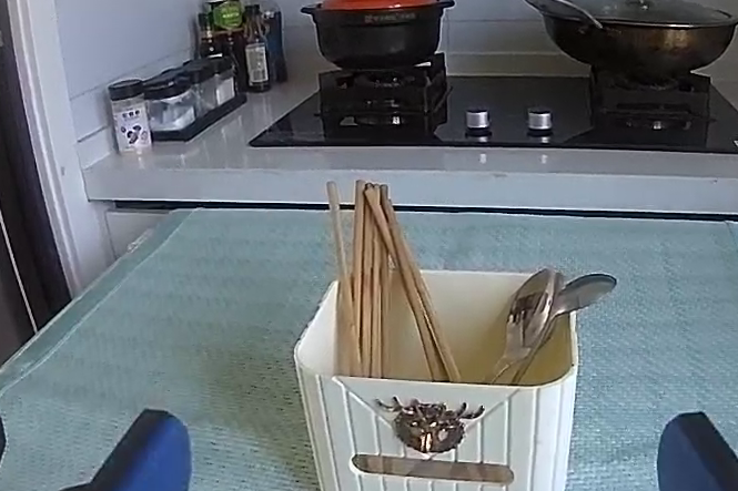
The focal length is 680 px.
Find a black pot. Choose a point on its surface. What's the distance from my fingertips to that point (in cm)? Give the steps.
Where the fingertips would meet: at (427, 414), depth ≈ 12.9 cm
Black pot: at (397, 37), depth ≈ 103.4 cm
Ahead = object depth - fingertip depth = 103.4 - 12.9 = 90.5 cm
Right of the fingertips ≈ -3.8 cm
Down from the fingertips ≈ -33.1 cm
Distance = sqrt(ahead^2 + right^2 + down^2) = sqrt(90.5^2 + (-3.8)^2 + (-33.1)^2) = 96.4 cm
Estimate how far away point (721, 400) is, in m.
0.500
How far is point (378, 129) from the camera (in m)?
1.005
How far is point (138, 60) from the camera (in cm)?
107.2
